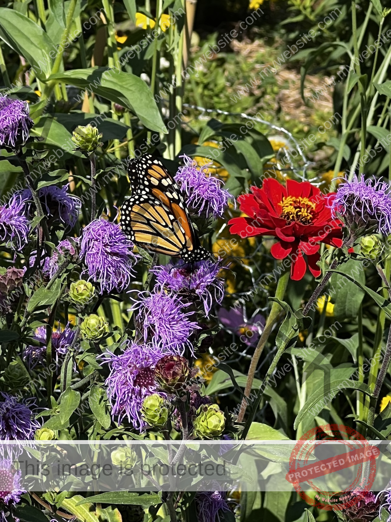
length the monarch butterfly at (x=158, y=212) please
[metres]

Based on the photo, the length of the monarch butterfly at (x=158, y=212) is estimated at 0.073 m.

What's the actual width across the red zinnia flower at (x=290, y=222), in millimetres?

The estimated width of the red zinnia flower at (x=290, y=222) is 72 mm.

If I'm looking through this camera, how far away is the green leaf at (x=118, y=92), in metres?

The estimated depth of the green leaf at (x=118, y=92) from the camera is 0.619 m.

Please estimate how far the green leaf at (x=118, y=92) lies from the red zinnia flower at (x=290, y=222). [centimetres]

The straight-line distance between the green leaf at (x=118, y=92) and the red zinnia flower at (x=290, y=222) is 15.3 cm.

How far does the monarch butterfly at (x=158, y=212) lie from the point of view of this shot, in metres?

The camera is separated from the monarch butterfly at (x=158, y=212) by 0.598 m.

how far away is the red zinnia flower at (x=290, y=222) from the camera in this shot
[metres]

Along the camera's viewing axis, the red zinnia flower at (x=290, y=222) is 0.577 m out.

